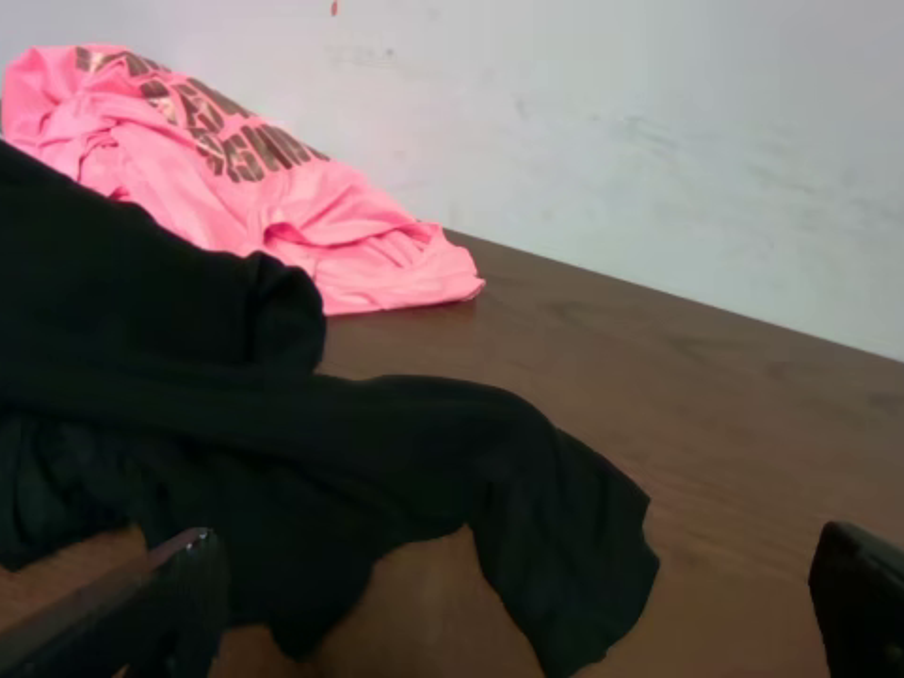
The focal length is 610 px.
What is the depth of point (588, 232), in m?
0.61
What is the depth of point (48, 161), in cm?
43.8
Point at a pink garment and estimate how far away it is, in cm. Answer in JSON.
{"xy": [115, 119], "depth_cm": 48.3}
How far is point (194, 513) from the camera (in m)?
0.22
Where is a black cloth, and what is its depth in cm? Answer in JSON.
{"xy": [119, 402], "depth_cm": 22.7}
